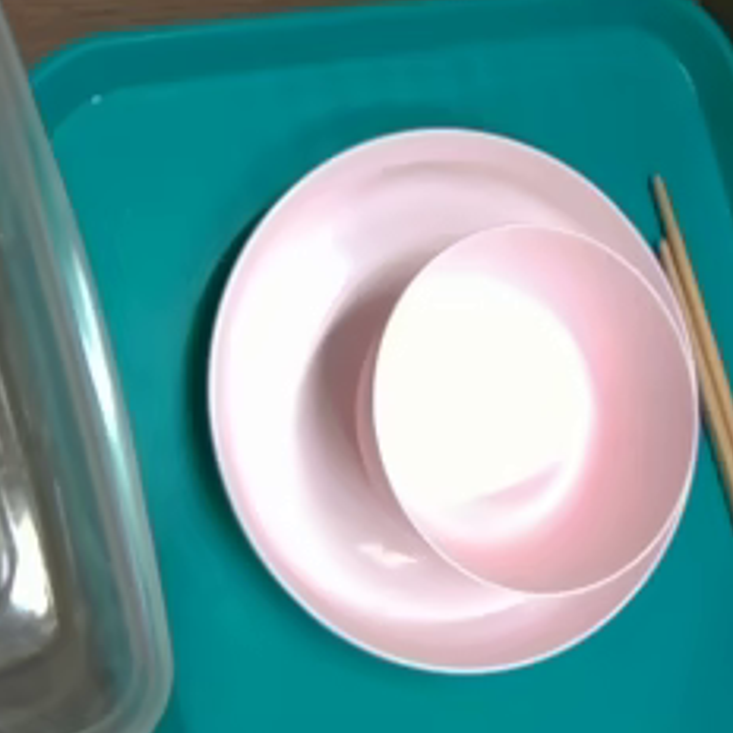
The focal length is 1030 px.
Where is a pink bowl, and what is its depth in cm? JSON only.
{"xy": [535, 393], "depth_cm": 37.8}
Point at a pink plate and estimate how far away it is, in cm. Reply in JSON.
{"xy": [437, 184], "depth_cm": 36.5}
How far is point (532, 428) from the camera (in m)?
0.376
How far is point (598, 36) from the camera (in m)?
0.419
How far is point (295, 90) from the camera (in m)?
0.363
